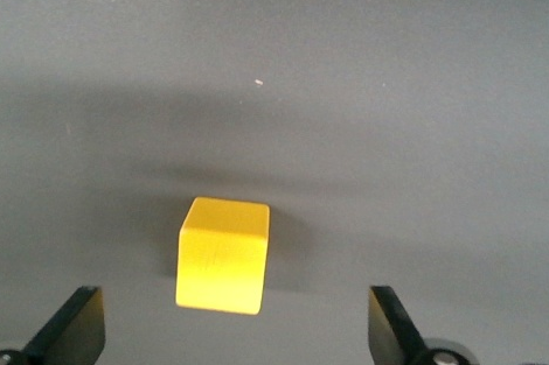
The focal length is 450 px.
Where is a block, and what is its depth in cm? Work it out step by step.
Pixel: (221, 254)
Opposite edges: (215, 310), (228, 200)
Span in pixels = sqrt((228 - 215)**2 + (310 - 200)**2) = 111 px
True span ~ 6.7 cm
Depth = focal length * true span / span in pixels = 450 * 6.7 / 111 = 27.2 cm
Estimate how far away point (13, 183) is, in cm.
30.0
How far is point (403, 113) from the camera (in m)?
0.280
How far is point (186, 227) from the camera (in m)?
0.251
